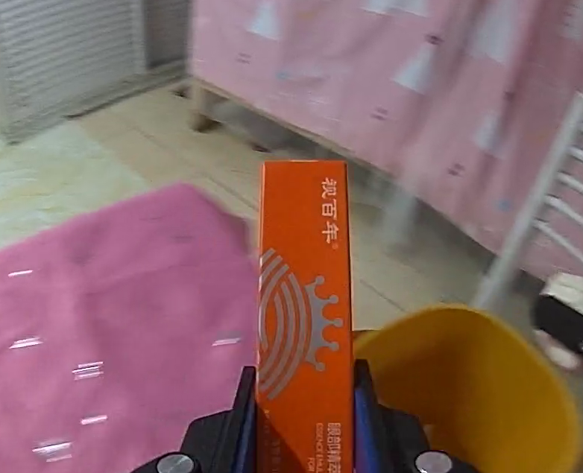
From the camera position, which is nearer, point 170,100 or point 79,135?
point 79,135

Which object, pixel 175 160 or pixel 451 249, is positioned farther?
pixel 175 160

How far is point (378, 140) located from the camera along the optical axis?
4.248 feet

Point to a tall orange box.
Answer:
(305,310)

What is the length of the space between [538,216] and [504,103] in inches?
25.02

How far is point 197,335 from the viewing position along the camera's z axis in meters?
0.27

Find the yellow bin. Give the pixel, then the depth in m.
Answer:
(480, 392), 0.477 m

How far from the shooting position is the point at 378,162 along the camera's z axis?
1.32 meters

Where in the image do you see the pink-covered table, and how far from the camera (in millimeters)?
[40,296], 279 millimeters

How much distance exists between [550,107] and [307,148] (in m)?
0.89

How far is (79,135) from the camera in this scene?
6.055ft

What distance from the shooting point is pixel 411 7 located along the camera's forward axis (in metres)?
1.12

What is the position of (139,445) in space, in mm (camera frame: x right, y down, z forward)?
(-81, 109, 213)

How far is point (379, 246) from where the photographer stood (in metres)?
1.46

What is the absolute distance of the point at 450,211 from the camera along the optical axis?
1.22 meters

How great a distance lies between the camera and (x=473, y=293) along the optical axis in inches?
52.61

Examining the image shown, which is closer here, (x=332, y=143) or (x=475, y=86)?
(x=475, y=86)

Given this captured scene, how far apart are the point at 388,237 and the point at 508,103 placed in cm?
56.0

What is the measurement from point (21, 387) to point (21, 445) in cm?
3.8

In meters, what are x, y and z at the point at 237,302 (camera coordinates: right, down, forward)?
(-0.035, 0.043, 0.293)
